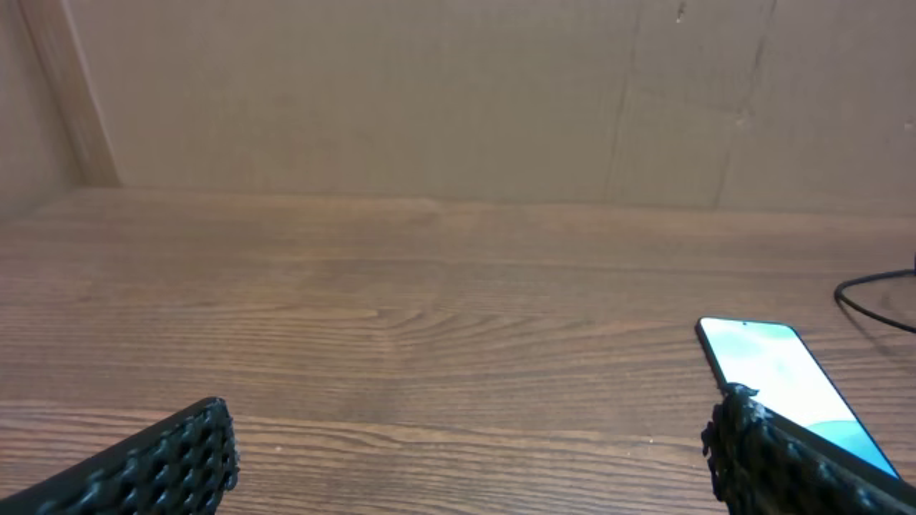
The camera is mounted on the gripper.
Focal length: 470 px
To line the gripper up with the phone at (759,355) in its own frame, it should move 22.7 cm to the right and 14.7 cm down.
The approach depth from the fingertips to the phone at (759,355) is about 21.1 cm.
